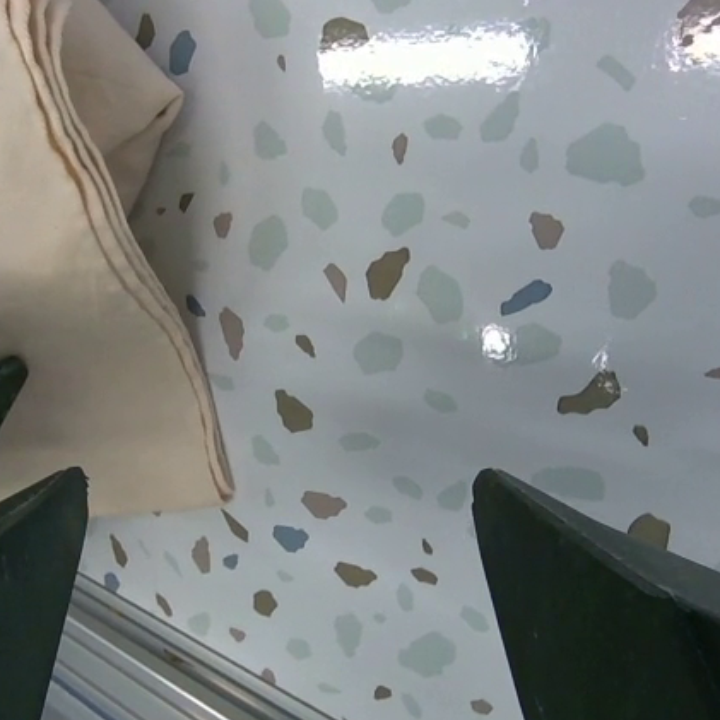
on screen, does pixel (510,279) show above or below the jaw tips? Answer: above
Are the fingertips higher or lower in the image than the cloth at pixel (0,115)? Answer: lower
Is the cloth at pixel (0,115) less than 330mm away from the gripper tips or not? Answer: yes
